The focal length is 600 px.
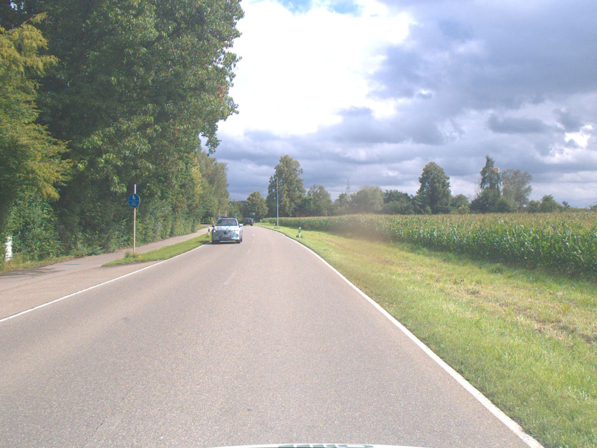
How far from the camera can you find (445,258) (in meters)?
27.2

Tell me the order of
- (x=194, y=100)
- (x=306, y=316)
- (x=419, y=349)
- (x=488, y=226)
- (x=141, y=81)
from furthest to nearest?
(x=194, y=100) > (x=141, y=81) > (x=488, y=226) > (x=306, y=316) > (x=419, y=349)

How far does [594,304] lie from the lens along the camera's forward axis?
12.2m

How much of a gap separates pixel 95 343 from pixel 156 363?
1520 millimetres

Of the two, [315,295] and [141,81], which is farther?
[141,81]

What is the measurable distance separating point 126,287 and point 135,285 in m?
0.50

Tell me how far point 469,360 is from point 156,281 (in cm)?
1042

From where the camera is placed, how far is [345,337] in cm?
800

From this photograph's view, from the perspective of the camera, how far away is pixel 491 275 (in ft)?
60.6

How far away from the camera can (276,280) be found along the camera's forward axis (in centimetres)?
1535

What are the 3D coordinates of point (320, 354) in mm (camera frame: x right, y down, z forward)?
(249, 1412, 6837)

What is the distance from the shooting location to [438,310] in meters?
10.4

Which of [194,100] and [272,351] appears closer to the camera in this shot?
[272,351]

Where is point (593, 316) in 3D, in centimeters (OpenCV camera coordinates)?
(526, 157, 1079)

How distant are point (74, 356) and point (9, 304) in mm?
5853

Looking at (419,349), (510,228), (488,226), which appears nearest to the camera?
(419,349)

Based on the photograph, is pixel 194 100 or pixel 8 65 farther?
pixel 194 100

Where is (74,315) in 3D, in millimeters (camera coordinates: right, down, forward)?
(-3731, 1457, 10029)

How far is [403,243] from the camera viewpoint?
118 ft

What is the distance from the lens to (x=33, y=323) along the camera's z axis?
9.25 metres

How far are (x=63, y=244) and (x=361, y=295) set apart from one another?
812 inches

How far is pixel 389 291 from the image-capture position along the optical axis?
1315 cm

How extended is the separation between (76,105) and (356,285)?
17.9 m
